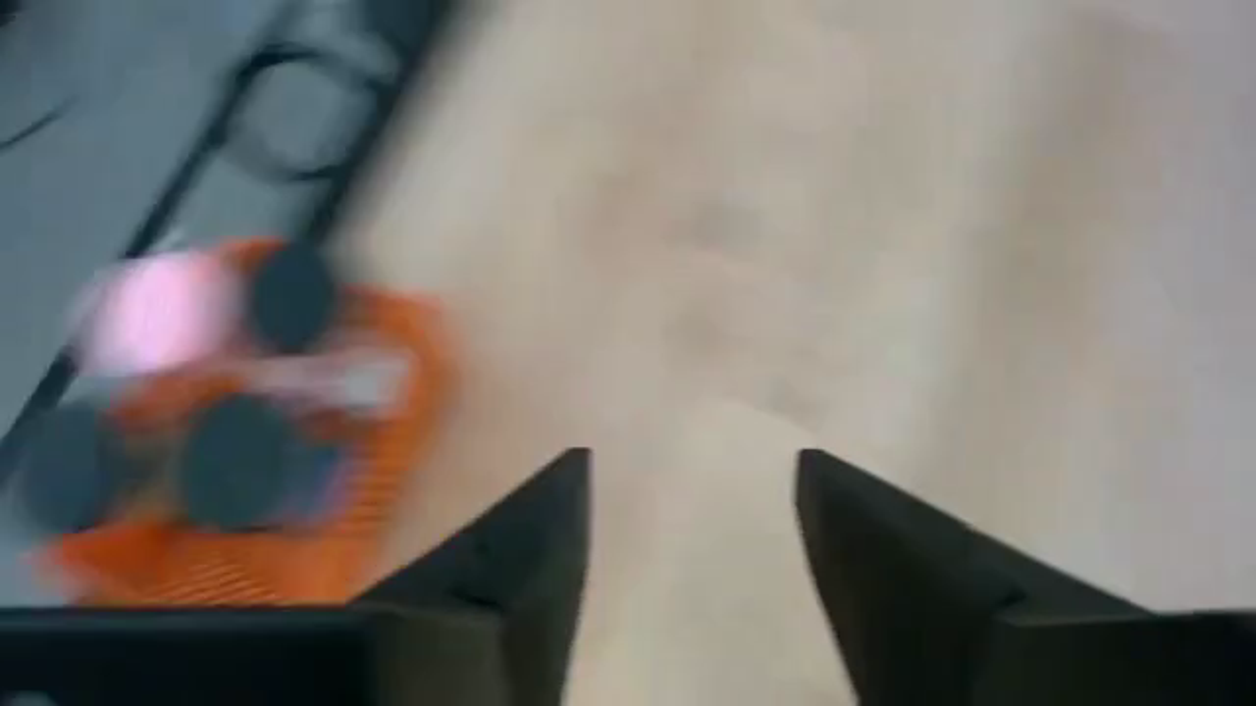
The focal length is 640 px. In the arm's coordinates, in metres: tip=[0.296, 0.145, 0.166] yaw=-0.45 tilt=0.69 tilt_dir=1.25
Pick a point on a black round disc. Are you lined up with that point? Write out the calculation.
Black round disc: at (295, 291)
Going straight down, the gripper lands at: (703, 538)
Gap right in the image ≈ -0.130 m
Gap up in the image ≈ 0.074 m
Image right, in the arm's axes = (cos(yaw), sin(yaw)) = (cos(-0.45), sin(-0.45)) = (0.900, -0.435)
Image up, in the arm's axes = (-sin(yaw), cos(yaw)) = (0.435, 0.900)
Move = gap right × image right + gap up × image up = -0.130 × (0.900, -0.435) + 0.074 × (0.435, 0.900) = (-0.085, 0.123) m
New position = tip + move = (0.296, 0.145) + (-0.085, 0.123) = (0.211, 0.268) m
Distance to move = √((-0.085)² + 0.123²) = 0.150 m
Lined up (within 0.02 m)? 0.150 ≥ 0.02, so no
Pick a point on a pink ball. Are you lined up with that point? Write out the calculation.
Pink ball: at (163, 310)
Going straight down, the gripper lands at: (703, 538)
Gap right in the image ≈ -0.179 m
Gap up in the image ≈ 0.070 m
Image right, in the arm's axes = (cos(yaw), sin(yaw)) = (cos(-0.45), sin(-0.45)) = (0.900, -0.435)
Image up, in the arm's axes = (-sin(yaw), cos(yaw)) = (0.435, 0.900)
Move = gap right × image right + gap up × image up = -0.179 × (0.900, -0.435) + 0.070 × (0.435, 0.900) = (-0.131, 0.141) m
New position = tip + move = (0.296, 0.145) + (-0.131, 0.141) = (0.165, 0.286) m
Distance to move = √((-0.131)² + 0.141²) = 0.192 m
Lined up (within 0.02 m)? 0.192 ≥ 0.02, so no
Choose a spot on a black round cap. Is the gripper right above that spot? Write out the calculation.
Black round cap: at (75, 463)
Going straight down, the gripper lands at: (703, 538)
Gap right in the image ≈ -0.201 m
Gap up in the image ≈ 0.018 m
Image right, in the arm's axes = (cos(yaw), sin(yaw)) = (cos(-0.45), sin(-0.45)) = (0.900, -0.435)
Image up, in the arm's axes = (-sin(yaw), cos(yaw)) = (0.435, 0.900)
Move = gap right × image right + gap up × image up = -0.201 × (0.900, -0.435) + 0.018 × (0.435, 0.900) = (-0.173, 0.104) m
New position = tip + move = (0.296, 0.145) + (-0.173, 0.104) = (0.123, 0.249) m
Distance to move = √((-0.173)² + 0.104²) = 0.202 m
Lined up (within 0.02 m)? 0.202 ≥ 0.02, so no
